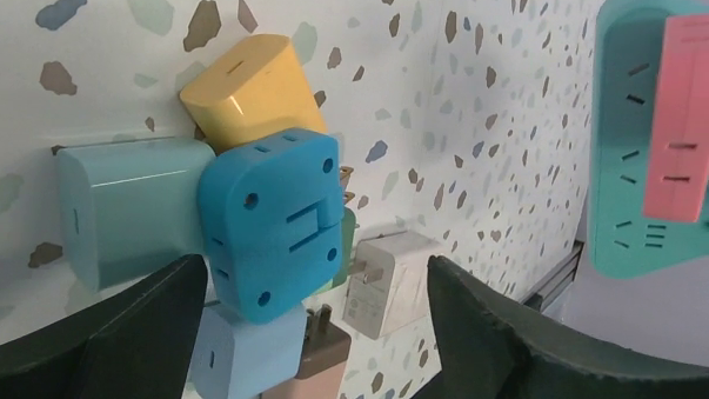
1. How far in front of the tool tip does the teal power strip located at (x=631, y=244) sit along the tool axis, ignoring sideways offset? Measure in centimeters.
About 5.5 centimeters.
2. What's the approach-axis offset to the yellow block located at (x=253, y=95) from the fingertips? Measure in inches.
The yellow block located at (x=253, y=95): 1.8 inches.
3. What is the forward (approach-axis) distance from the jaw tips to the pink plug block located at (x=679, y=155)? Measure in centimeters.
Around 2.8 centimeters to go.
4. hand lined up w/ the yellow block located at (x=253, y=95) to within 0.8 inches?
no
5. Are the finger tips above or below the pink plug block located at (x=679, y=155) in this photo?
The finger tips appear below the pink plug block located at (x=679, y=155) in the photo.
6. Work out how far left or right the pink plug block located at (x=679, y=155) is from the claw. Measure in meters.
Close to 0.122 meters to the right.
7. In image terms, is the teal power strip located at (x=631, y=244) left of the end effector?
no
